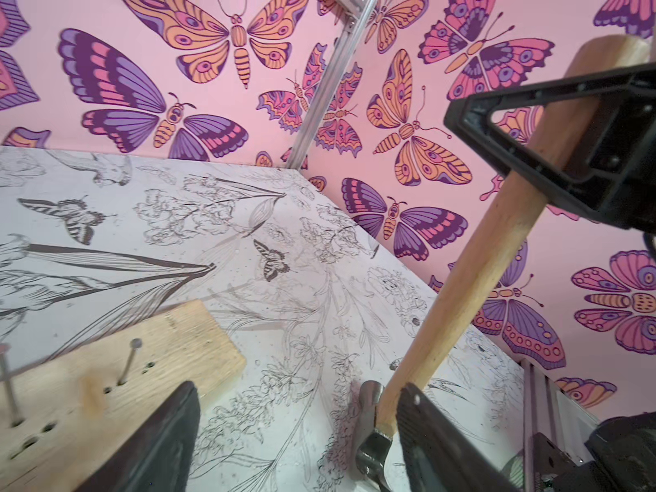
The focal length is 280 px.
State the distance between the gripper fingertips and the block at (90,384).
17.3 cm.
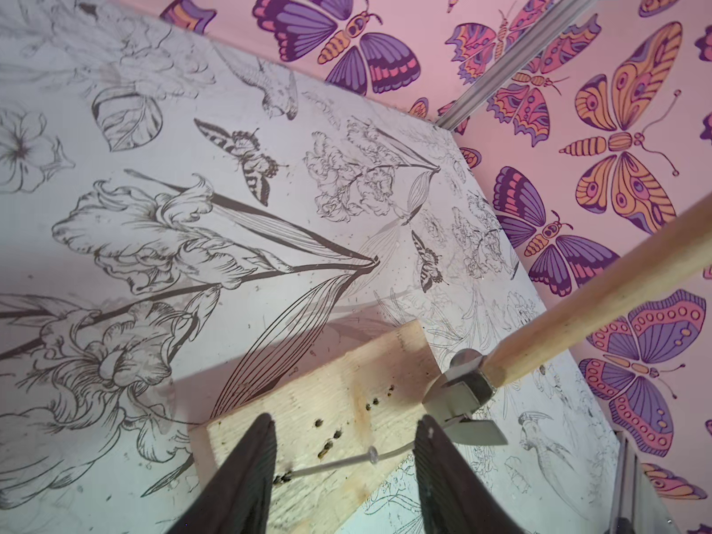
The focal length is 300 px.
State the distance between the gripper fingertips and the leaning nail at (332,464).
10.9 cm.
